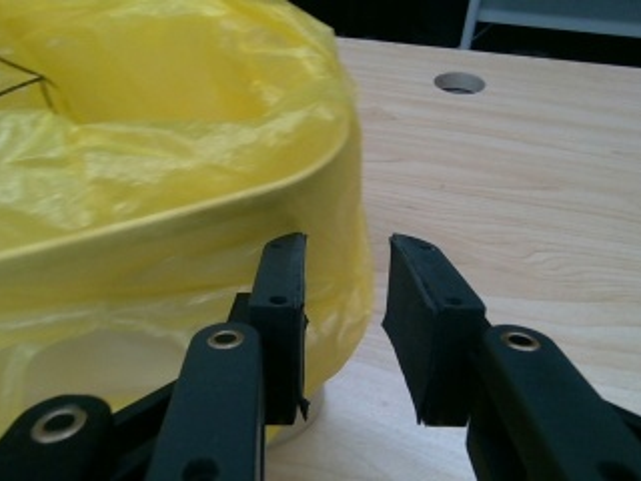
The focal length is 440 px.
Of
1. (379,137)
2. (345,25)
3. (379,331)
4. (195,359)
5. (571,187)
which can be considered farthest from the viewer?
(345,25)

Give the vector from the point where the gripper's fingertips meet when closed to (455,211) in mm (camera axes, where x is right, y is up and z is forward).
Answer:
(86, 26, 186)

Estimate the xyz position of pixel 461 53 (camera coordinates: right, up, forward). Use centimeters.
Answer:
(15.7, 20.9, 48.6)

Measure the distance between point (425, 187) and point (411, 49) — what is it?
0.25 meters

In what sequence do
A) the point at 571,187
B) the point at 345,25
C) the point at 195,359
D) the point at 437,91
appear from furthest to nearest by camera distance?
1. the point at 345,25
2. the point at 437,91
3. the point at 571,187
4. the point at 195,359

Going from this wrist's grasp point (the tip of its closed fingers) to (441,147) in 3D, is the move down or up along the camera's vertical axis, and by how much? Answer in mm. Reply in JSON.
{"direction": "up", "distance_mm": 82}

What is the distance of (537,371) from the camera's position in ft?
0.21

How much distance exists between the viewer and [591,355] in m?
0.22

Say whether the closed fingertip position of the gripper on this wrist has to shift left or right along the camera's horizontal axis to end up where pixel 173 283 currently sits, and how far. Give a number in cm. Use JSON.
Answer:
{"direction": "left", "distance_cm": 4.5}

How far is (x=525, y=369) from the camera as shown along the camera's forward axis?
0.209ft

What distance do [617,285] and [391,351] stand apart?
0.14m

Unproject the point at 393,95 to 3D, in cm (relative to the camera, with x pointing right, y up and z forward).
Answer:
(7.0, 14.0, 42.0)

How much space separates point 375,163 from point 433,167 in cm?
4.4

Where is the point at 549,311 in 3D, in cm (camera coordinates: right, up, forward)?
(12.5, -3.9, 23.9)

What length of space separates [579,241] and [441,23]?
181.4 cm

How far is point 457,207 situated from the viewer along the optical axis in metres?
0.30

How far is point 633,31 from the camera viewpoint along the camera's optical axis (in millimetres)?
1485

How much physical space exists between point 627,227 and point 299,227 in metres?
0.26

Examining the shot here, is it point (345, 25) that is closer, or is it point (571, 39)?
point (571, 39)

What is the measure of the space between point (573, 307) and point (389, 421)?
0.12 metres

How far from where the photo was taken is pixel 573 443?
0.05m

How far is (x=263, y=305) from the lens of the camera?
2.85 inches

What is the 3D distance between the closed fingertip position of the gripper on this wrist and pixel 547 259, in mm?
203

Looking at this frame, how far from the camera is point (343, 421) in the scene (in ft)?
0.65

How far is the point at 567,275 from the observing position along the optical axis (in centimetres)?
25.7

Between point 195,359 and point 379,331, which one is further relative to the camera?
point 379,331
